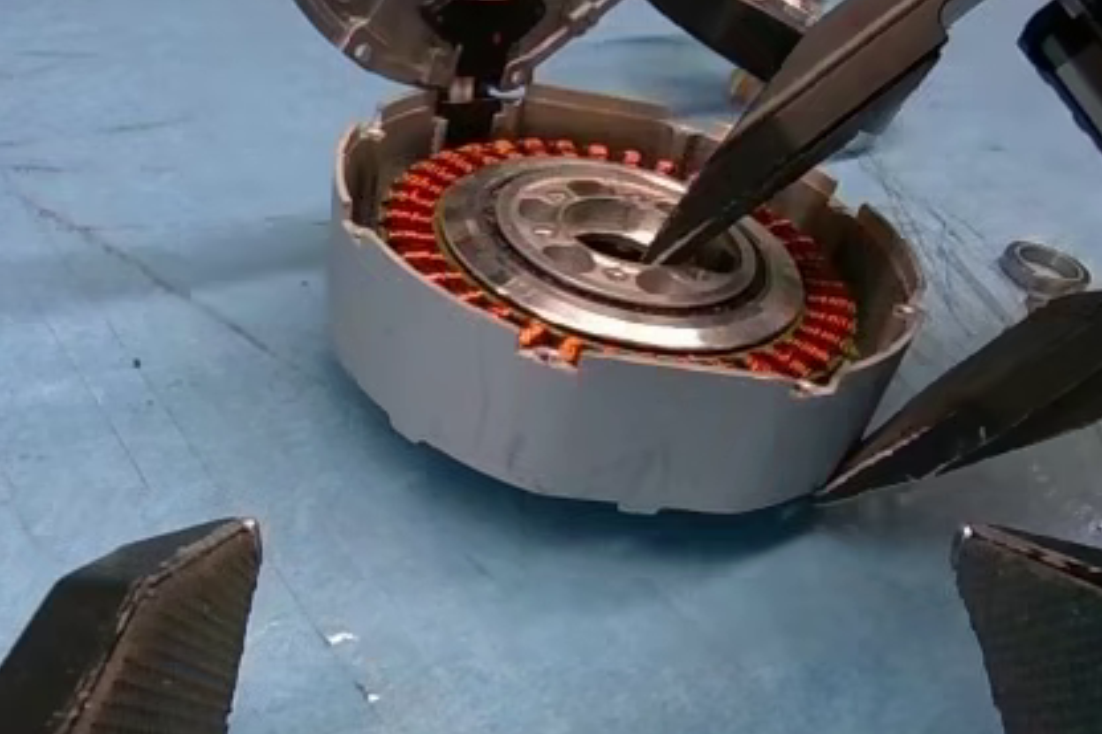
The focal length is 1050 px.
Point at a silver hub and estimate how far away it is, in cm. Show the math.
Location: (552, 231)
Edge pixels: (440, 219), (801, 291)
Span in pixels = sqrt((801 - 440)**2 + (291 - 219)**2) = 368 px
Physical span ~ 5.8 cm
Depth = focal length * physical span / span in pixels = 1050 * 5.8 / 368 = 16.5 cm
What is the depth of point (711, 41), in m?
0.273
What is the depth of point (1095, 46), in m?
0.157
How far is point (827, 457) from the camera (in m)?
0.155
